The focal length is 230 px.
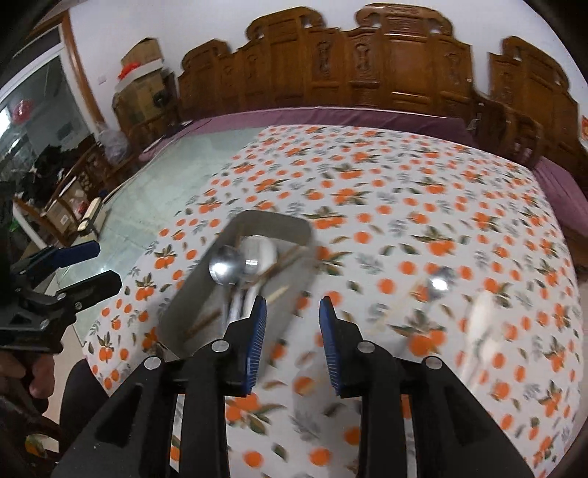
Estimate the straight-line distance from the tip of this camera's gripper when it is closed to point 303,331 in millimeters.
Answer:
126

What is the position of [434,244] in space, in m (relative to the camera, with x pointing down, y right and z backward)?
(-0.005, 0.200, -0.275)

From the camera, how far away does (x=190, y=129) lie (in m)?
1.35

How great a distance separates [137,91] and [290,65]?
1282mm

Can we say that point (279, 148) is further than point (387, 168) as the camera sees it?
Yes

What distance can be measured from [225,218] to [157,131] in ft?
5.55

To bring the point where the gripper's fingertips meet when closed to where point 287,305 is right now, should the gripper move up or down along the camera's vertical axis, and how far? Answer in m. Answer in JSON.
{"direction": "down", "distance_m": 0.030}

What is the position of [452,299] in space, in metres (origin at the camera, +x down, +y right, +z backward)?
(0.063, 0.195, -0.221)

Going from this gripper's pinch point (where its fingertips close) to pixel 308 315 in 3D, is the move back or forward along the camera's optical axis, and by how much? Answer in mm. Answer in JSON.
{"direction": "forward", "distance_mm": 123}

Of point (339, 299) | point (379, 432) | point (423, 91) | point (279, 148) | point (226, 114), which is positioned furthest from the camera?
point (226, 114)

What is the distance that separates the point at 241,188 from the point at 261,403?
39.1 cm

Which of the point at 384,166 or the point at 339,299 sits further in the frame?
the point at 384,166

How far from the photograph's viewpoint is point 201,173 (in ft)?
1.83

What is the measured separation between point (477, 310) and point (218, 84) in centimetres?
183.7

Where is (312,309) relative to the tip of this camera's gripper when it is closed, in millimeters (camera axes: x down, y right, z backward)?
(34, 22, -128)

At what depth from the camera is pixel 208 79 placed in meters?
1.28

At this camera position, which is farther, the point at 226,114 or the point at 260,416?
the point at 226,114

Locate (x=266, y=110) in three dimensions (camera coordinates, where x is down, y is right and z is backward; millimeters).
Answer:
(-849, -159, -1207)

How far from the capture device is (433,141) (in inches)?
18.02

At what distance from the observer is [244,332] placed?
0.09 metres

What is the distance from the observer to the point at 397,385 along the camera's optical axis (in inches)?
2.32

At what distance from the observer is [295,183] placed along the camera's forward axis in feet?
1.38

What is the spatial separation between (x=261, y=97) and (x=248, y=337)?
1.54 m

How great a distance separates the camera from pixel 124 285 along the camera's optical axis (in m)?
0.34

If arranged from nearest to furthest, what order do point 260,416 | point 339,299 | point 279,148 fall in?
point 260,416 < point 339,299 < point 279,148

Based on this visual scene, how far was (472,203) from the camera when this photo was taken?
30.6 centimetres

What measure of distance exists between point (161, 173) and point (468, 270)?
85.1 cm
